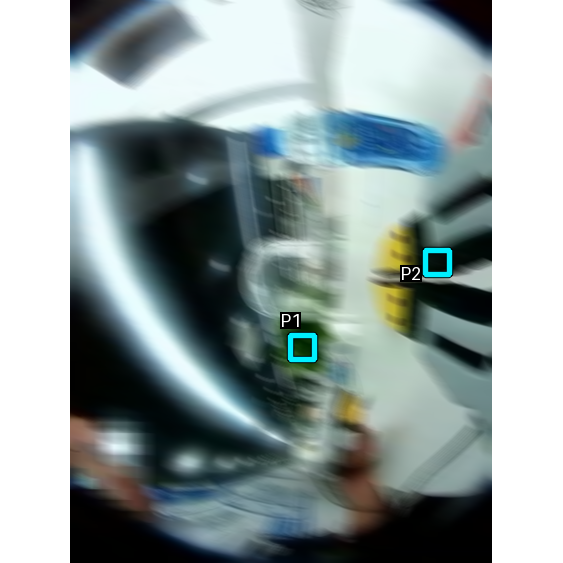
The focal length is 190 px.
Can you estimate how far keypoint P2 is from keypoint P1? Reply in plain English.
As the crow flies, keypoint P1 to keypoint P2 is 0.59m.

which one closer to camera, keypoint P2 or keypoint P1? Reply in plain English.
In this photo, of keypoint P2 and keypoint P1, the one closer to the camera is keypoint P2.

